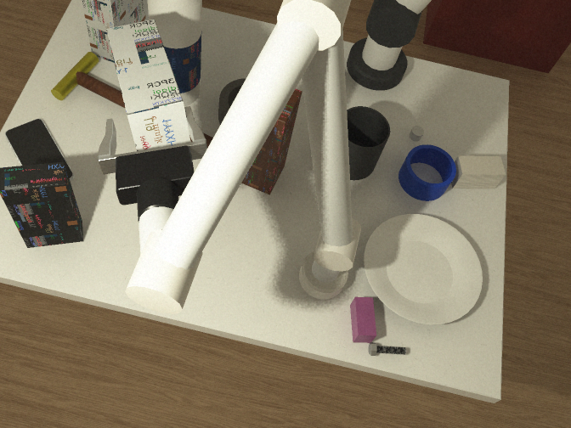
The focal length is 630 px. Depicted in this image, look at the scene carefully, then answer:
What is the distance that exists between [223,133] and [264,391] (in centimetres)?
128.3

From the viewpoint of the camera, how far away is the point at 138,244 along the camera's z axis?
103.5 cm

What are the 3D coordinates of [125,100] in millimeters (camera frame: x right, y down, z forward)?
(-194, -138, 760)

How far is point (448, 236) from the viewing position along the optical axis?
1.103 m

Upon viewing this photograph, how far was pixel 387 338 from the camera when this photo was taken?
1.014 m

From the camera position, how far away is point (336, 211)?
82.4 centimetres

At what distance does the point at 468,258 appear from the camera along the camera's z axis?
1085 millimetres

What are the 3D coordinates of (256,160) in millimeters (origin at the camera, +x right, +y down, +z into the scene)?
(-49, -89, 1042)

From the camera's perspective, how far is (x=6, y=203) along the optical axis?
0.881 metres

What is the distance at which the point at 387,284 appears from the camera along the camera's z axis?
105.2 cm

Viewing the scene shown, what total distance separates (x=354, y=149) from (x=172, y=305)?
558 mm

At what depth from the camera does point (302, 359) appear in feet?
5.880

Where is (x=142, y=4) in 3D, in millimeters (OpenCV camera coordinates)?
(-276, -404, 1209)

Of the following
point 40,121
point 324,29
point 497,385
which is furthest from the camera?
point 40,121

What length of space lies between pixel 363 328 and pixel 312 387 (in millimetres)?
839

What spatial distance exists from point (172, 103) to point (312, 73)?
0.210 meters

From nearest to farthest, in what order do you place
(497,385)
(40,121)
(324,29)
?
(324,29) < (497,385) < (40,121)

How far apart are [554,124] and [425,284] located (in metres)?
1.562

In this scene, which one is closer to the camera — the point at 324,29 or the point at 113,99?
the point at 324,29

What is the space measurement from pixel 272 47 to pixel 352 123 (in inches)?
23.52

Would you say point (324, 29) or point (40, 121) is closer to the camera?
point (324, 29)

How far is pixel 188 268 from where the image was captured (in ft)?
2.005
